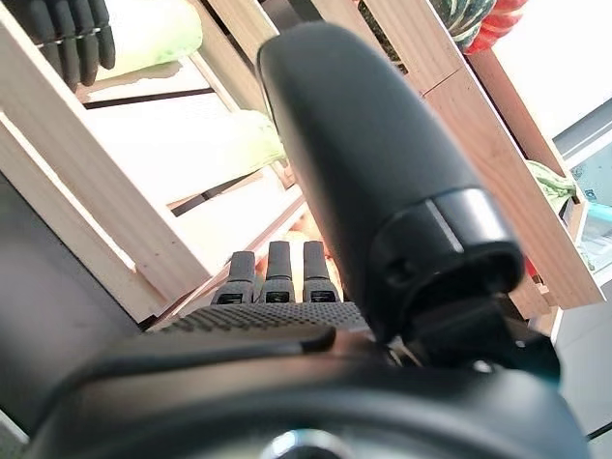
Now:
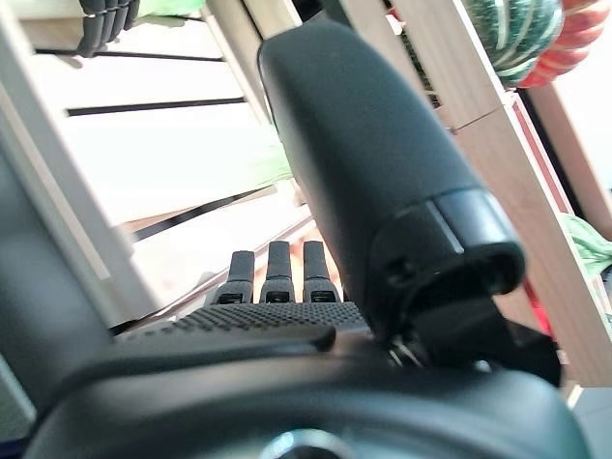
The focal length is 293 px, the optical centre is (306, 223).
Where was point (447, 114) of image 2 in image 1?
[415, 80]
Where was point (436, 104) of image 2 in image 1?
[404, 72]
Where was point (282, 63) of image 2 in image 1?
on the gripper
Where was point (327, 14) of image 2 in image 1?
out of view
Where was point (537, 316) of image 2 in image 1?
hidden
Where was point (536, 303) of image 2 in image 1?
hidden
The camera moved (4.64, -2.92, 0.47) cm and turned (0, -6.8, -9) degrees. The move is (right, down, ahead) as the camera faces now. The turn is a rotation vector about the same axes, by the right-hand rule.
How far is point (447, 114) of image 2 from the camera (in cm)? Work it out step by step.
In image 1: (415, 80)
Lens distortion: small
With the camera's turn undone = (415, 80) rotated by (0, 6.8, 9) degrees = (479, 94)
Parallax in x = 479 - 447 = 32 px
Pixels from centre = 479 - 306 = 173 px
Depth = (focal length * move right - pixels from centre * move ahead) / parallax = (293 * 4.64 - 173 * 0.47) / 32 = (1359.52 - 81.31) / 32 = 1278.21 / 32 = 39.9 cm
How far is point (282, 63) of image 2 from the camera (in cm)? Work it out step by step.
In image 1: it moves with the camera, so can't triangulate
Depth by eye ≈ 8.1 cm
